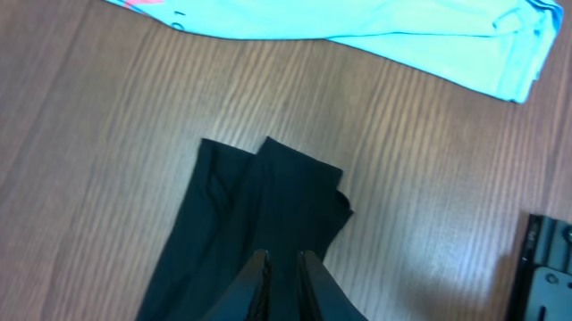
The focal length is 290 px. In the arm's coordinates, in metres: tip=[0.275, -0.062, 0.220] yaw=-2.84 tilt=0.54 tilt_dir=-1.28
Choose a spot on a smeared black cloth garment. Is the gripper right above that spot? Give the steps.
Smeared black cloth garment: at (264, 203)
Where the gripper would land: (282, 214)
Offset right in the picture ≈ -0.020 m
Offset up in the picture ≈ 0.013 m
Picture right, in the arm's axes = (cos(yaw), sin(yaw)) = (cos(-2.84), sin(-2.84)) = (-0.955, -0.297)
Picture up, in the arm's axes = (-sin(yaw), cos(yaw)) = (0.297, -0.955)
Move = offset right · picture right + offset up · picture up = -0.020 · (-0.955, -0.297) + 0.013 · (0.297, -0.955) = (0.023, -0.006) m
New position = tip + move = (0.275, -0.062) + (0.023, -0.006) = (0.298, -0.068) m
Distance to move = √(0.023² + (-0.006)²) = 0.024 m
Lined up (within 0.02 m)? 0.024 ≥ 0.02, so no
